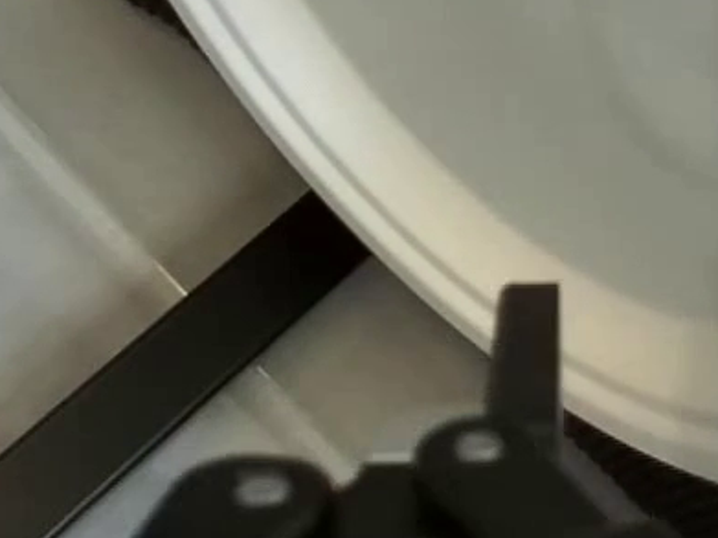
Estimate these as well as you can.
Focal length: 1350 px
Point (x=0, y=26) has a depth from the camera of 0.409 metres.
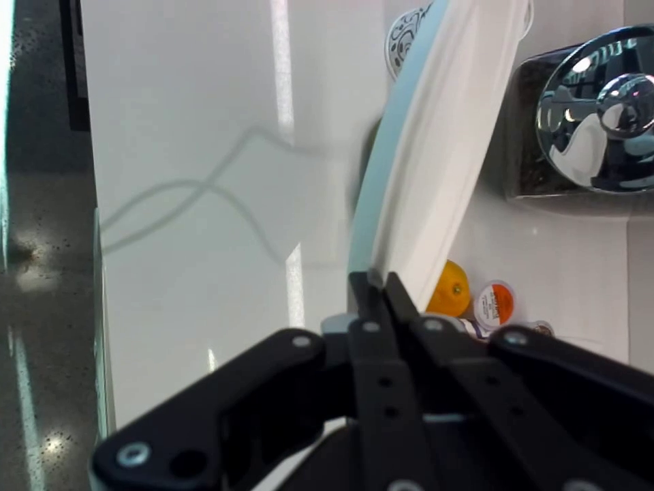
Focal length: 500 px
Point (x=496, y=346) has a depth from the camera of 0.124 metres.
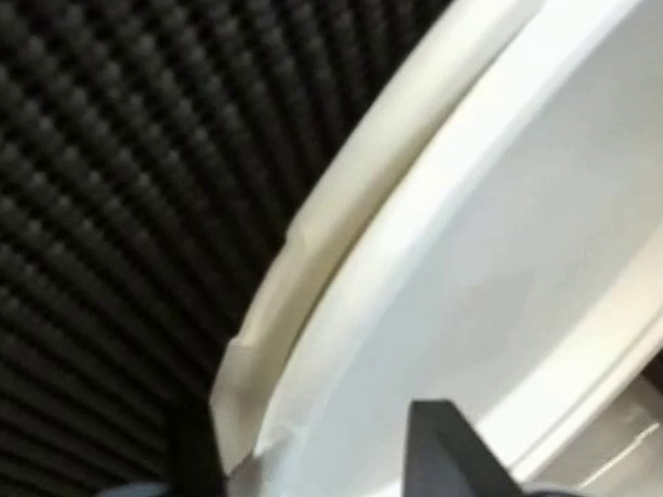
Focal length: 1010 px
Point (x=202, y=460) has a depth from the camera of 0.140 metres.
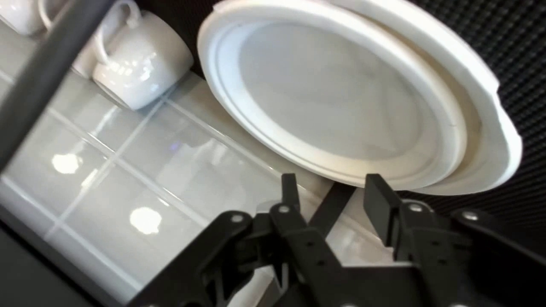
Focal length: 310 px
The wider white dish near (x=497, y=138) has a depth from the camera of 0.174 metres.
